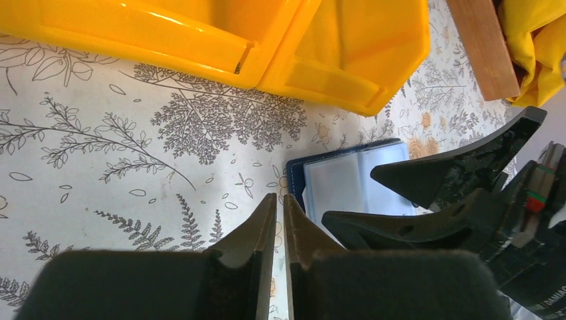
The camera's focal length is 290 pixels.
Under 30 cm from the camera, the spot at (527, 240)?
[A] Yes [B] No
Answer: A
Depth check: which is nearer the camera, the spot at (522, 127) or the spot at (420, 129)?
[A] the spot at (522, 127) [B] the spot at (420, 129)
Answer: A
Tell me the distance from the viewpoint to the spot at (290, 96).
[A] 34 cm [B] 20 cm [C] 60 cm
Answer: B
